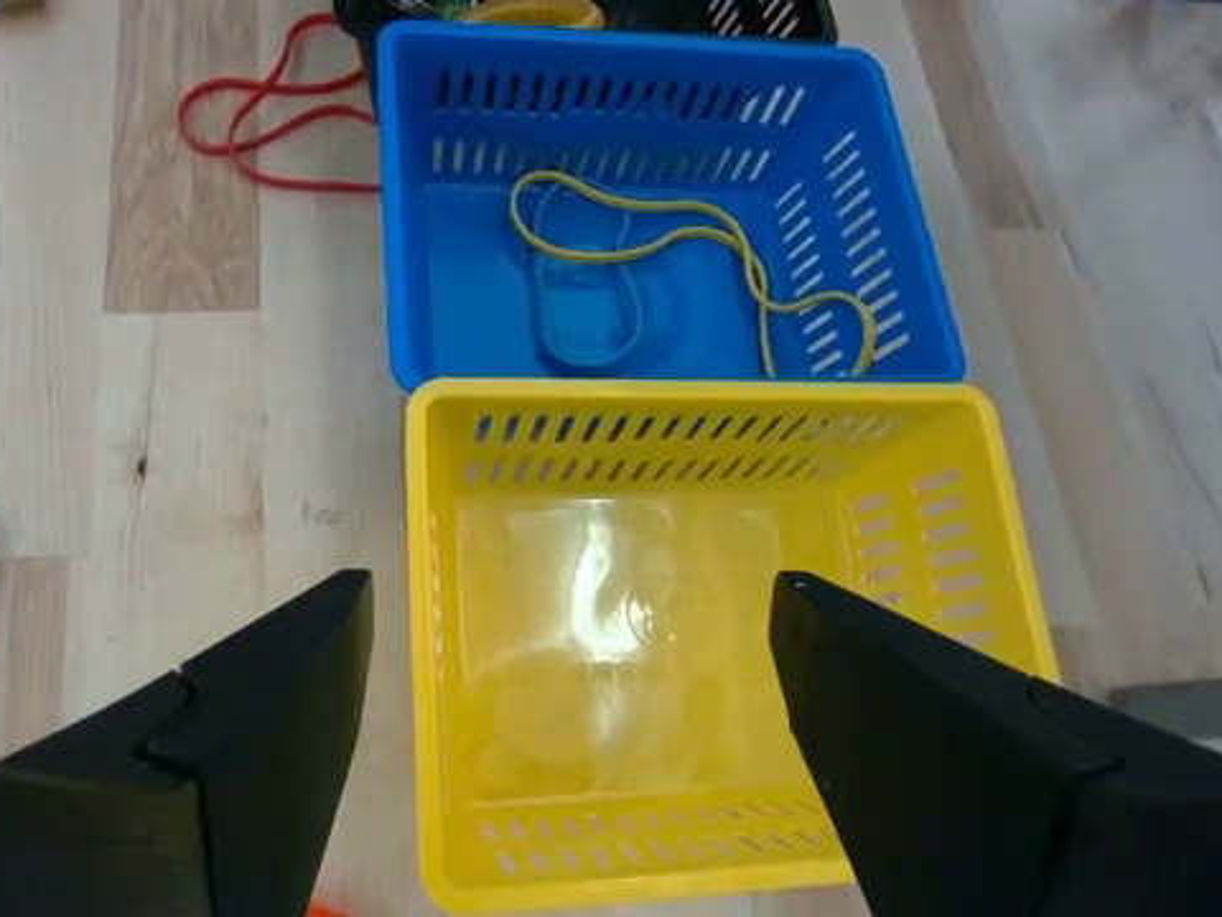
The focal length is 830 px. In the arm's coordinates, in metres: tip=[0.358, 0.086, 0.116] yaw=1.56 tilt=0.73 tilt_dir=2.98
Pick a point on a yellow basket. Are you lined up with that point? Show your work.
Yellow basket: pixel (701, 635)
Going straight down, the gripper lands at: (468, 691)
Error right in the image ≈ 0.068 m
Error up in the image ≈ 0.018 m
Image right, in the arm's axes = (cos(yaw), sin(yaw)) = (cos(1.56), sin(1.56)) = (0.011, 1.000)
Image up, in the arm's axes = (-sin(yaw), cos(yaw)) = (-1.000, 0.011)
Move = error right × image right + error up × image up = 0.068 × (0.011, 1.000) + 0.018 × (-1.000, 0.011) = (-0.017, 0.068) m
Goal = tip + move = (0.358, 0.086) + (-0.017, 0.068) = (0.341, 0.154) m
Distance to move = √((-0.017)² + 0.068²) = 0.070 m
Lined up (within 0.02 m)? 0.070 ≥ 0.02, so no
